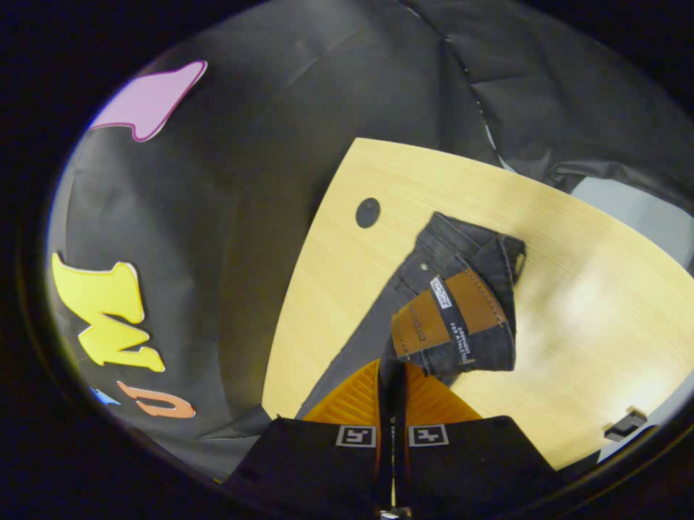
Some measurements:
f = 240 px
As far as I can tell, the spot at column 275, row 400 is 65cm from the camera.
Between the spot at column 222, row 361 and the spot at column 207, row 279, the one more in the foreground is the spot at column 207, row 279.
Going straight from the spot at column 207, row 279 to the spot at column 278, row 213 covers 20cm.
Ranking the spot at column 413, row 162 and the spot at column 296, row 243 by depth, the farther comes out as the spot at column 296, row 243.
